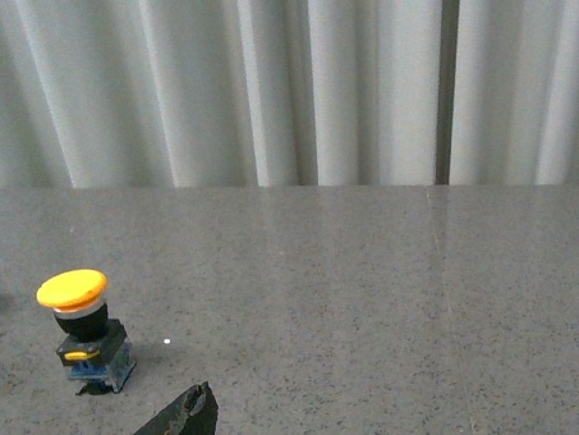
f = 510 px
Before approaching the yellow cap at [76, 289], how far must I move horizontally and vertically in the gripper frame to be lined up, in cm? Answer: Left by 18.6 cm and down by 8.9 cm.
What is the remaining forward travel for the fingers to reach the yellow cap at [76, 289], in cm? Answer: 19.0 cm.
